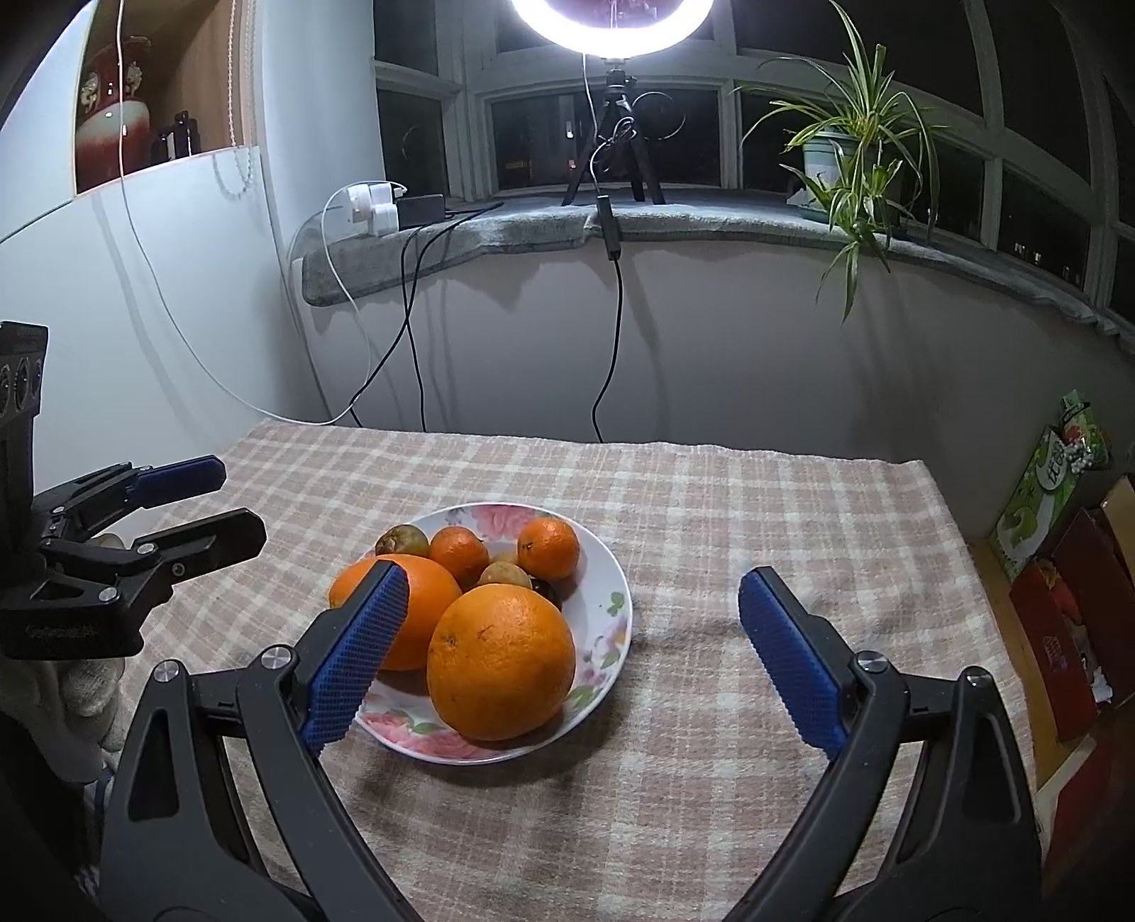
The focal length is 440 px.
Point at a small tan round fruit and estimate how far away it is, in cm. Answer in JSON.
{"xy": [498, 571], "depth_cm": 23.1}
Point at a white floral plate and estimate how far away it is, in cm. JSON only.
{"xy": [396, 712], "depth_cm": 17.9}
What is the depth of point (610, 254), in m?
0.400
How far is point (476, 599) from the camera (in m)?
0.178
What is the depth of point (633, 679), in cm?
21.3
